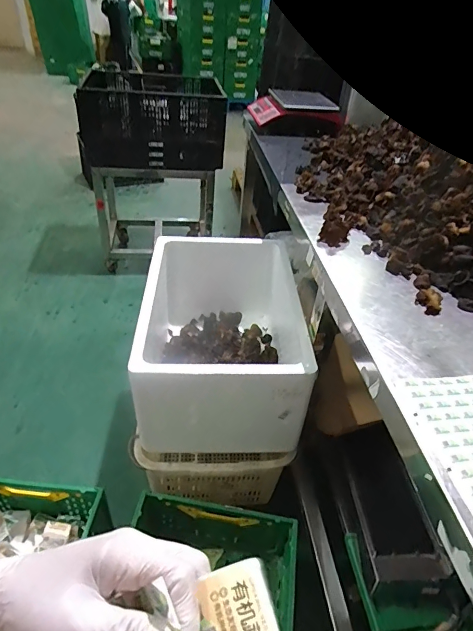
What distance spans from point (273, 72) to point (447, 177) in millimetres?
1425

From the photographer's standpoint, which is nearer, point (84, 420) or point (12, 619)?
point (12, 619)

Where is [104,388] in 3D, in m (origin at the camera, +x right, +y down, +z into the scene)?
(-0.505, 0.278, 1.563)

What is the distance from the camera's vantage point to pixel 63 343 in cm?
167.0

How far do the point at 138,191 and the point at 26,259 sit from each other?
88.9 cm

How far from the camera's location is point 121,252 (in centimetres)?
201.3

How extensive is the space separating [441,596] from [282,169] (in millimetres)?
1116

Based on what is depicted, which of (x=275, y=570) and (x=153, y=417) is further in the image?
(x=275, y=570)

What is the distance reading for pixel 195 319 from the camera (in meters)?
1.40

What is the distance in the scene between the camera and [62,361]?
162.0 cm

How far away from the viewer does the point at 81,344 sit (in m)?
1.69

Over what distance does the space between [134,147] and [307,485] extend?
1384 mm

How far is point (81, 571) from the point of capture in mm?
224

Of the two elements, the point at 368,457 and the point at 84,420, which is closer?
the point at 368,457

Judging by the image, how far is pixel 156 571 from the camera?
0.22 m

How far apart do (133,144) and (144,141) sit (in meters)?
0.05

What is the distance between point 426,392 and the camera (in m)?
0.57

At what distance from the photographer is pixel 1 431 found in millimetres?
1372

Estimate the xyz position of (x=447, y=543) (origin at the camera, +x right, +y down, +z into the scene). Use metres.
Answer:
(0.234, 0.253, 0.454)

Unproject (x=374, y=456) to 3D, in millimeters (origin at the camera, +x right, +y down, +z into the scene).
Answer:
(323, 331, 960)

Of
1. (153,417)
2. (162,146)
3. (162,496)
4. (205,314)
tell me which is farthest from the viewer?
(162,146)

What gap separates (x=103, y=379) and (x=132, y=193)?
1.48 m

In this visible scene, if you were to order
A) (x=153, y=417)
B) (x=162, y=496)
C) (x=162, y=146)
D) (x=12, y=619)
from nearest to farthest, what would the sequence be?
1. (x=12, y=619)
2. (x=153, y=417)
3. (x=162, y=496)
4. (x=162, y=146)
